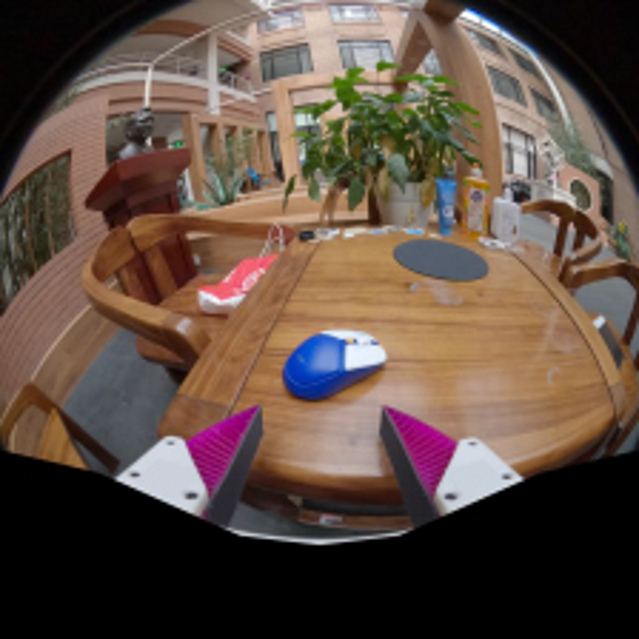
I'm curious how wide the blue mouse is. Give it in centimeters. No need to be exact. 6
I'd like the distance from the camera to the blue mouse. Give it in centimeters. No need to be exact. 23
